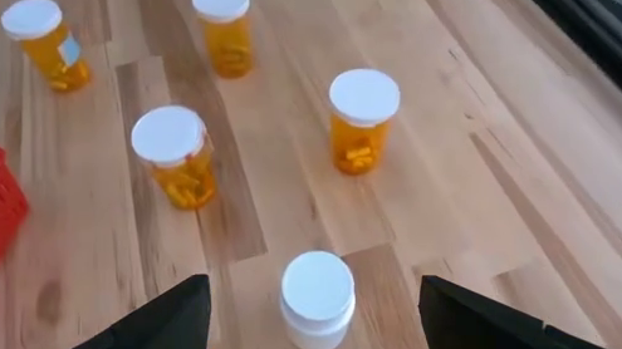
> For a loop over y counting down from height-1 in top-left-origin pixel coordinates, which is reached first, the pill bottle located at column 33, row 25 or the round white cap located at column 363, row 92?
The round white cap.
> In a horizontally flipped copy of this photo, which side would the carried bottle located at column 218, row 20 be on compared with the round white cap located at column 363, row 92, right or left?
Right.
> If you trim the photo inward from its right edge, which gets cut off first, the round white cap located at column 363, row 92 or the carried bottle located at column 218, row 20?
The round white cap.
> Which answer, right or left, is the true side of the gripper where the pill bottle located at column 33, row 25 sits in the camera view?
Left.
